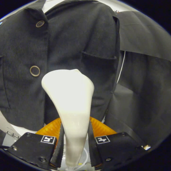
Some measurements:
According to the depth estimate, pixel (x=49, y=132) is 0.076m from the camera.
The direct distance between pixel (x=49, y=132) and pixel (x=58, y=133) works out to 0.014m.
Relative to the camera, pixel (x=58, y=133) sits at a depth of 0.077m.
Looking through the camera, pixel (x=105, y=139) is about 0.062m away.
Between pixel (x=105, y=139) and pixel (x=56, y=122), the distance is 0.084m.
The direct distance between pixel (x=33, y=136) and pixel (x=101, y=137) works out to 0.079m.
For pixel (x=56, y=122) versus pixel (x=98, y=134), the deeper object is pixel (x=56, y=122).
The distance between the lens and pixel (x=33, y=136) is 0.051m.
